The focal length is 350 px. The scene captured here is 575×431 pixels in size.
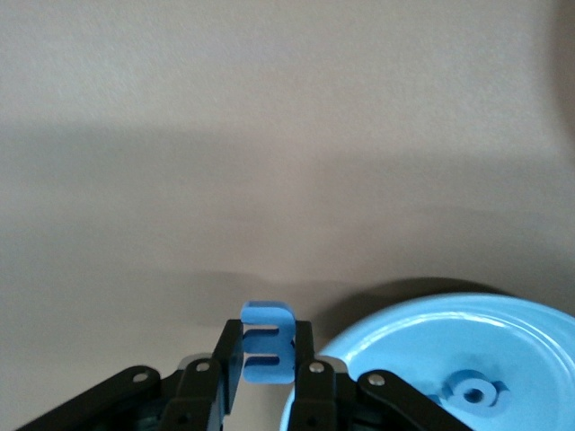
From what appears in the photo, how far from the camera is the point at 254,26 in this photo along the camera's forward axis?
0.166 metres

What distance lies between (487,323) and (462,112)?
0.114 meters

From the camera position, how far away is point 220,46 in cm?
16.9

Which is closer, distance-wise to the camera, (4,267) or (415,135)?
(415,135)

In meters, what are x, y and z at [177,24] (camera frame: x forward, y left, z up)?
(0.168, 0.055, 0.095)

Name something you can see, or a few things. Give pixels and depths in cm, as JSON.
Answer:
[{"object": "blue letter", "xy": [266, 346], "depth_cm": 15.2}, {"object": "blue plate", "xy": [422, 346], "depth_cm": 19.8}]

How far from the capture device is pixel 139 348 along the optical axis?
22.0cm

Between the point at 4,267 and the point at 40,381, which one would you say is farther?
the point at 40,381

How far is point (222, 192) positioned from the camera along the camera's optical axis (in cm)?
18.9

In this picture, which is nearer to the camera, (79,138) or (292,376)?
(292,376)

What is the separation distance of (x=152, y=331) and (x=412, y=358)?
0.518ft

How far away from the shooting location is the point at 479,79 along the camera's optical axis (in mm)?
165

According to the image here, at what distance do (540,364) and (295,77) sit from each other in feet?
0.680

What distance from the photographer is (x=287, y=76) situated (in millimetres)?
171

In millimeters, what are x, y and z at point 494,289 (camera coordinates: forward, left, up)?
(193, -114, -39)

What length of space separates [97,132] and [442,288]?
20.8 cm

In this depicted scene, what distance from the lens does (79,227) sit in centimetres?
20.0

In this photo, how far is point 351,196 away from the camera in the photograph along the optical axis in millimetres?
185
